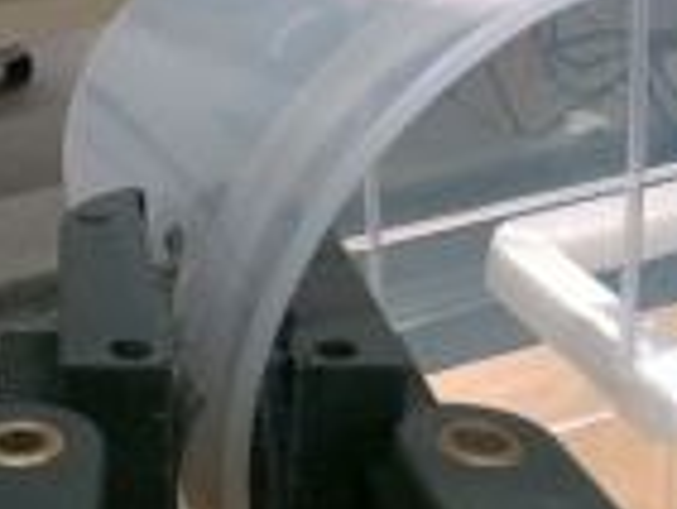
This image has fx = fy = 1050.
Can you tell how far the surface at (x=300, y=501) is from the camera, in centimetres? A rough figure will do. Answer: 8 centimetres
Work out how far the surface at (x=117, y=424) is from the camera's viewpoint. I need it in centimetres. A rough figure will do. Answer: 8 centimetres
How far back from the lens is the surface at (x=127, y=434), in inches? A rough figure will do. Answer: 3 inches
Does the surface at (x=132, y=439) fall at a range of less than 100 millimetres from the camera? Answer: yes
